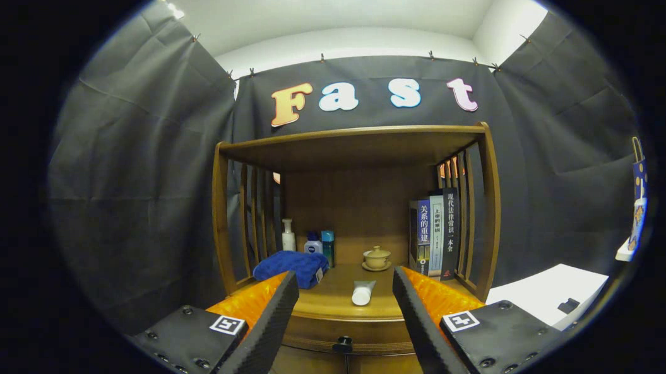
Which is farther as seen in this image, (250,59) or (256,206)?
(250,59)

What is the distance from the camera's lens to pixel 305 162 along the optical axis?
0.596 metres

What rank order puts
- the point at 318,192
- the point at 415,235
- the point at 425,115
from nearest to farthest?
the point at 415,235 → the point at 318,192 → the point at 425,115

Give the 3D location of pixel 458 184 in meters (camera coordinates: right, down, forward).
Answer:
(0.314, -0.008, 0.452)

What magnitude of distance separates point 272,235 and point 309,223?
15.1 cm

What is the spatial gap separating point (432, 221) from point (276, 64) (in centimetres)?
159.0

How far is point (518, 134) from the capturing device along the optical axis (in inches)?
31.30

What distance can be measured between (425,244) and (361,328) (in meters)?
0.275

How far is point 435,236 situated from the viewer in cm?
44.7

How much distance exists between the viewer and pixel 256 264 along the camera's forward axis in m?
0.547

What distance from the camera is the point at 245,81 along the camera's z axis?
4.121ft

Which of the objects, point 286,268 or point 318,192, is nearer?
point 286,268

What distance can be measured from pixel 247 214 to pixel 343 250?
36.2cm

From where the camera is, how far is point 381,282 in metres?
0.504

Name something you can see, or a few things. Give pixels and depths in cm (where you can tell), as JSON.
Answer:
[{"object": "white table", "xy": [547, 292]}, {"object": "white tube", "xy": [363, 292], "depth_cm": 38.6}, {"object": "blue folded cloth", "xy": [290, 266], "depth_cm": 52.4}, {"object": "countertop", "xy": [331, 298], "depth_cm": 43.0}, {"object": "small dark knob", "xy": [343, 344]}, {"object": "small lidded cup", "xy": [375, 258], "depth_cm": 58.5}]

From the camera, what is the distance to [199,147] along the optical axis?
94.7 cm

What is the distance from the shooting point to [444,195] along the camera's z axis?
45.5cm

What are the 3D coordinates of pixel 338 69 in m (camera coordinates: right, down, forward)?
(0.017, -0.847, 1.097)
